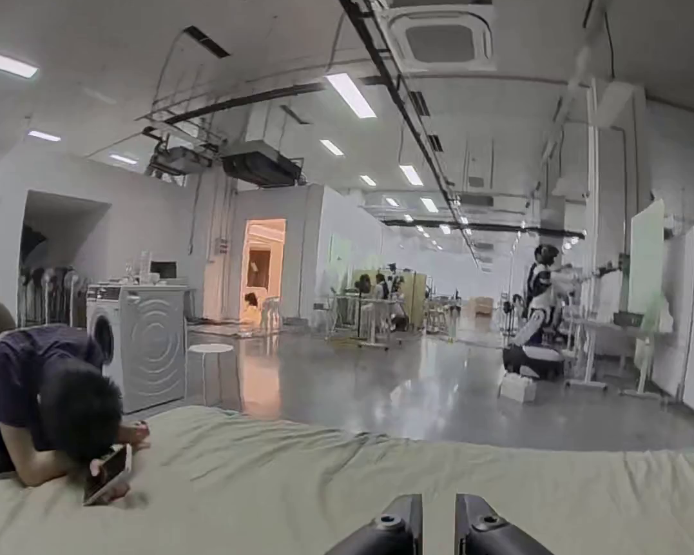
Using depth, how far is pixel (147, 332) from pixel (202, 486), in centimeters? Roughly 200.1 cm.
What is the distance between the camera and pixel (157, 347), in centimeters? Roughly 238.2 cm.
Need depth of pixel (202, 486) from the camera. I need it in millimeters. Roughly 629 mm.
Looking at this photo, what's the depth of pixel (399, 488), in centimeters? Roughly 64.0 cm.
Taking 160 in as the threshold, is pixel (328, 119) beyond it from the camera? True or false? True.
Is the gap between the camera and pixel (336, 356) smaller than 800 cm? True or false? True.
